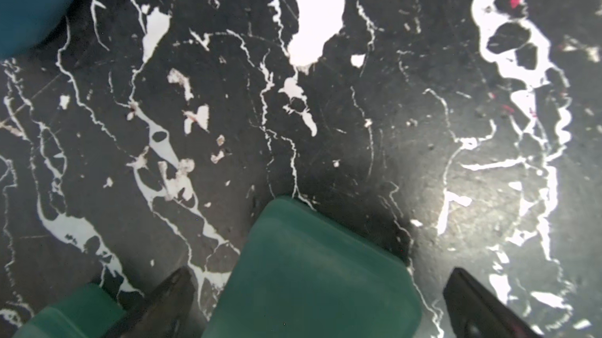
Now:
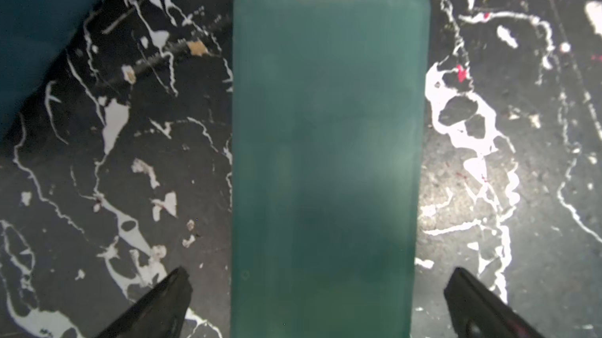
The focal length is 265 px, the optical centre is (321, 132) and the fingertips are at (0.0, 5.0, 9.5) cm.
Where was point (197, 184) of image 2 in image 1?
[231, 99]
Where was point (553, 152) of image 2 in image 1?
out of view
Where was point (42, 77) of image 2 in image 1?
out of view
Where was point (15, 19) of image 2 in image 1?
out of view
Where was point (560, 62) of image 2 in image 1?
out of view
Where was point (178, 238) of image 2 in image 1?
[207, 152]
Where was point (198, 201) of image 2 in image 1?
[230, 116]
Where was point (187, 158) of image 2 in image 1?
[223, 71]
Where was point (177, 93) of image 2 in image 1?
[218, 5]
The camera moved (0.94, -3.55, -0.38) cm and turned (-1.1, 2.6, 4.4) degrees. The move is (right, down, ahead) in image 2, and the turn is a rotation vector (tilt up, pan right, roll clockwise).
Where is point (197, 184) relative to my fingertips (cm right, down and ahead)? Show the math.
In image 1: (231, 99)
Lens distortion: small
With the camera's turn undone = (231, 99) rotated by (1.1, -2.6, -4.4) degrees = (215, 101)
Disparity in y = 101 - 184 = -83 px
Pixels from centre = 101 - 132 = -31 px
Depth = (focal length * move down - pixels from centre * move ahead) / disparity = (265 * (-3.55) - (-31) * (-0.38)) / (-83) = (-940.75 - 11.78) / (-83) = -952.53 / (-83) = 11.5 cm
Right of the camera ~ -5.3 cm
Down from the camera ~ 2.1 cm
Offset = (right, down, depth) - fingertips = (-5.3, 2.1, 11.5) - (0.0, 5.0, 9.5) = (-5.3, -2.9, 2.0) cm
Between the fingers? no
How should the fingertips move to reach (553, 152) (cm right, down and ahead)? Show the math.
In image 1: out of view, so can't triangulate
Depth by eye ~ 11.6 cm
Right of the camera = (x - centre x) * depth / focal length = (553 - 321) * 11.6 / 265 = 10.2 cm
Down from the camera = (y - centre y) * depth / focal length = (152 - 132) * 11.6 / 265 = 0.9 cm
Offset = (right, down, depth) - fingertips = (10.2, 0.9, 11.6) - (0.0, 5.0, 9.5) = (10.2, -4.1, 2.1) cm
Between the fingers? no
